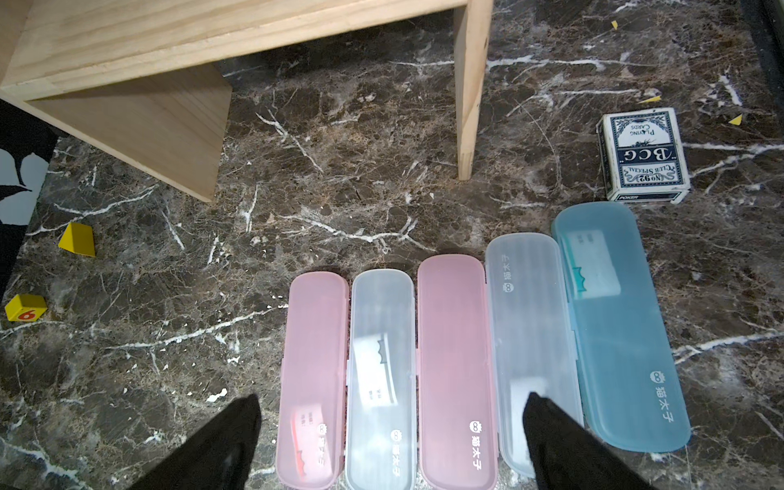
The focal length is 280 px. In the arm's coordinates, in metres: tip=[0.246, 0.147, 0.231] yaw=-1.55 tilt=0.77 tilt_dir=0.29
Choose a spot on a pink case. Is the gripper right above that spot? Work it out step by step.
Pink case: pixel (458, 437)
Going straight down, the gripper lands at: (438, 358)
Gap right in the picture ≈ 0.018 m
Gap up in the picture ≈ -0.068 m
Picture right, in the arm's axes = (cos(yaw), sin(yaw)) = (cos(-1.55), sin(-1.55)) = (0.021, -1.000)
Picture up, in the arm's axes = (-sin(yaw), cos(yaw)) = (1.000, 0.021)
Move = gap right × picture right + gap up × picture up = 0.018 × (0.021, -1.000) + (-0.068) × (1.000, 0.021) = (-0.068, -0.019) m
Goal = tip + move = (0.246, 0.147) + (-0.068, -0.019) = (0.178, 0.128) m
Distance to move = √((-0.068)² + (-0.019)²) = 0.071 m
Lined up (within 0.02 m)? 0.071 ≥ 0.02, so no
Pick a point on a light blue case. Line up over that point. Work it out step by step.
Light blue case: pixel (630, 385)
Going straight down, the gripper lands at: (438, 358)
Gap right in the picture ≈ 0.172 m
Gap up in the picture ≈ -0.017 m
Picture right, in the arm's axes = (cos(yaw), sin(yaw)) = (cos(-1.55), sin(-1.55)) = (0.021, -1.000)
Picture up, in the arm's axes = (-sin(yaw), cos(yaw)) = (1.000, 0.021)
Move = gap right × picture right + gap up × picture up = 0.172 × (0.021, -1.000) + (-0.017) × (1.000, 0.021) = (-0.013, -0.172) m
Goal = tip + move = (0.246, 0.147) + (-0.013, -0.172) = (0.233, -0.025) m
Distance to move = √((-0.013)² + (-0.172)²) = 0.172 m
Lined up to begin with (within 0.02 m)? 0.172 ≥ 0.02, so no
